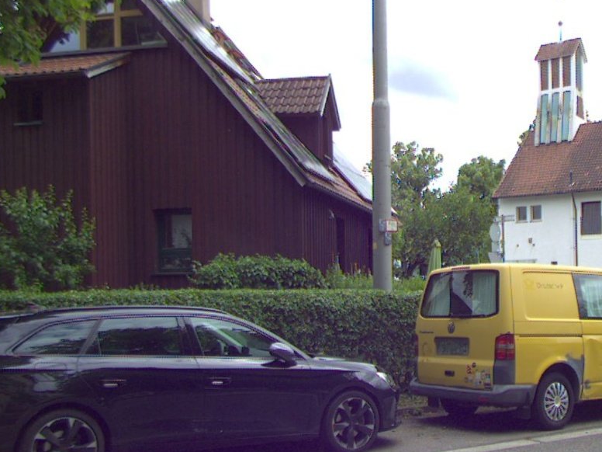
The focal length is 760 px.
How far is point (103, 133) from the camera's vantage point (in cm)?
1678

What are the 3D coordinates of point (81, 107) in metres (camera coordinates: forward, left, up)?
(16.34, 4.34, 2.25)

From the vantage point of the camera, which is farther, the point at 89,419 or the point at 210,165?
the point at 210,165

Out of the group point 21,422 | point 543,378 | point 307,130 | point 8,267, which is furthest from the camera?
point 307,130

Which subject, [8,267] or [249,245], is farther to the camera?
[249,245]

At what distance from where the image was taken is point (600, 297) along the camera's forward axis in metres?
9.63

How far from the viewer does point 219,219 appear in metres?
16.7

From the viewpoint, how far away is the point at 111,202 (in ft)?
55.7

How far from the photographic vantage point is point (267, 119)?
53.4 ft

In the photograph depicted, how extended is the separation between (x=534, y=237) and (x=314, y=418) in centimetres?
4923

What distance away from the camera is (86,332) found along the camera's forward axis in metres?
6.51

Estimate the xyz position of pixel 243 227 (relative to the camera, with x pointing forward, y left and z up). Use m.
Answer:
(16.49, 1.16, -0.06)

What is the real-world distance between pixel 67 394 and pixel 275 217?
10.1 m

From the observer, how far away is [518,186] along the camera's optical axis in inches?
2128

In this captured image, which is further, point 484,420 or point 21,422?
point 484,420

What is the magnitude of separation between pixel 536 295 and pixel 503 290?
52 centimetres

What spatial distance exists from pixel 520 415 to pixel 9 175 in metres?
11.8

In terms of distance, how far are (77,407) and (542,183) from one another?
1976 inches

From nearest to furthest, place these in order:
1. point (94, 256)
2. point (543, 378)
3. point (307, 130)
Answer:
point (543, 378)
point (94, 256)
point (307, 130)

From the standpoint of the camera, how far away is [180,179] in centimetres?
1703

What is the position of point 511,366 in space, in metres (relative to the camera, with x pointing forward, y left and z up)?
(8.45, -2.41, -1.54)

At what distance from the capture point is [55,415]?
6.40m

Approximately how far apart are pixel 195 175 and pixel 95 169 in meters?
1.98
